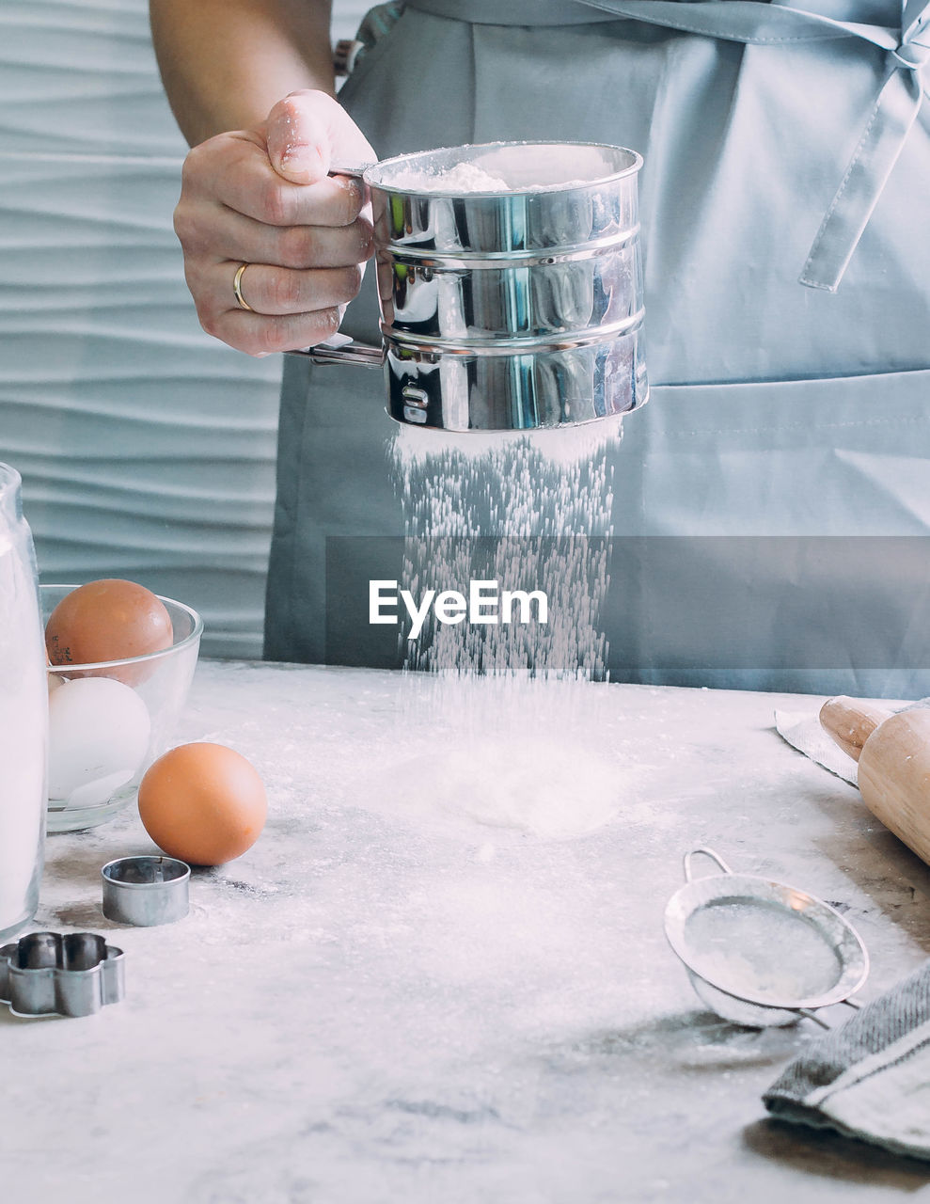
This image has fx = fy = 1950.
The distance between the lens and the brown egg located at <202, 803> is 0.740 m.
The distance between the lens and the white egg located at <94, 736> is 0.756 m.
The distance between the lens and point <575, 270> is 0.685 m.
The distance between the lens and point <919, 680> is 0.985 m.
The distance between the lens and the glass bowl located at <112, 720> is 0.758 m.
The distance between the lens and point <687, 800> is 0.814 m.
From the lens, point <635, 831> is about 0.786 m away.
